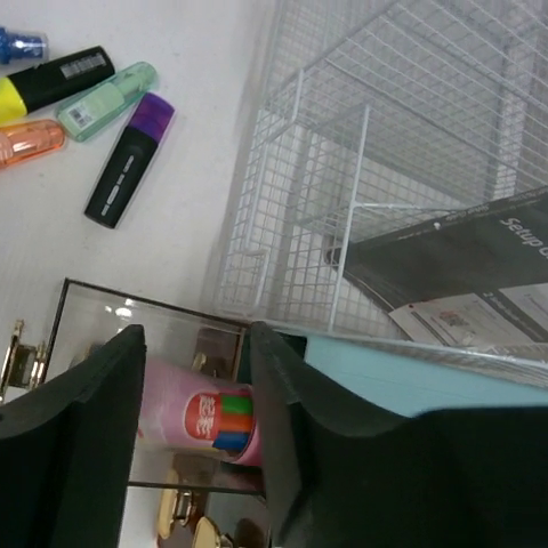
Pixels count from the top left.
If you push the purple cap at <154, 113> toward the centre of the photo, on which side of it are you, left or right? left
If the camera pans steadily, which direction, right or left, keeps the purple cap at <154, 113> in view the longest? left
